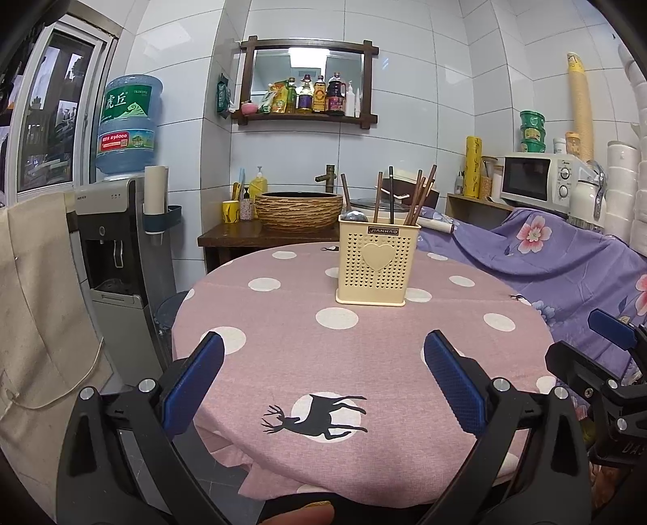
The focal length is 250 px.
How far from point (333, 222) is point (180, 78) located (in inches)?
37.27

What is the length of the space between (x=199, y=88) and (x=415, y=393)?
3.814 ft

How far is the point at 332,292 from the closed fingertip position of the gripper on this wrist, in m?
0.373

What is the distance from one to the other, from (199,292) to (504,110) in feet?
5.376

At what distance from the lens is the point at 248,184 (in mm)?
1274

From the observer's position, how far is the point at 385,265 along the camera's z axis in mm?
429

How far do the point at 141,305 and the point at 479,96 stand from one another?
2.109 meters

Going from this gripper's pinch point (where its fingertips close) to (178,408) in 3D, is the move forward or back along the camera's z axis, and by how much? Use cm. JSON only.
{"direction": "back", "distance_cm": 6.9}

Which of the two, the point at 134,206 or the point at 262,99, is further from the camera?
the point at 262,99

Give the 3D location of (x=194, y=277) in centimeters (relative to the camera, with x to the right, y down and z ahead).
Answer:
(-57.4, 7.4, 100.0)

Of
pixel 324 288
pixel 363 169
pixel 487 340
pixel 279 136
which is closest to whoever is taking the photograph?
pixel 487 340

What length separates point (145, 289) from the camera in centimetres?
74.2

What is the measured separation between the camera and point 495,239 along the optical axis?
86.1 cm

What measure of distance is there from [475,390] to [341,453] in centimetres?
17.8

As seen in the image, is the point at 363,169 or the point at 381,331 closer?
the point at 381,331

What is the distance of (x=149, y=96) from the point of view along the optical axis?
1.933 feet

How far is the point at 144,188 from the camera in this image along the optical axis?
655mm

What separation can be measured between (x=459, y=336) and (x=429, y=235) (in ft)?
2.151

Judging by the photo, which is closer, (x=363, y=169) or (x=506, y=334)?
(x=506, y=334)

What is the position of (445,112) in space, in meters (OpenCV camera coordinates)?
(0.754, -0.921, 1.203)

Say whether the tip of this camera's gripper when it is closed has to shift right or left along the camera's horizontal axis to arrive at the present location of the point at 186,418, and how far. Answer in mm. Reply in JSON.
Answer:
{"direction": "left", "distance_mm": 49}

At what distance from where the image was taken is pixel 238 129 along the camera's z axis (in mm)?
1172

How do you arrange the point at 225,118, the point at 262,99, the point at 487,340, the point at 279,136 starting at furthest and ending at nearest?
the point at 279,136 → the point at 262,99 → the point at 225,118 → the point at 487,340

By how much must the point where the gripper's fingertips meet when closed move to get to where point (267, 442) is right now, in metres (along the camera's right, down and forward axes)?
(-0.053, 0.137, 0.054)

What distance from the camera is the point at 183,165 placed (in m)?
0.842

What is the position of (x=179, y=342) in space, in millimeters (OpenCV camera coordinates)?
(-215, 122, 311)

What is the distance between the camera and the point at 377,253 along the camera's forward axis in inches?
16.59
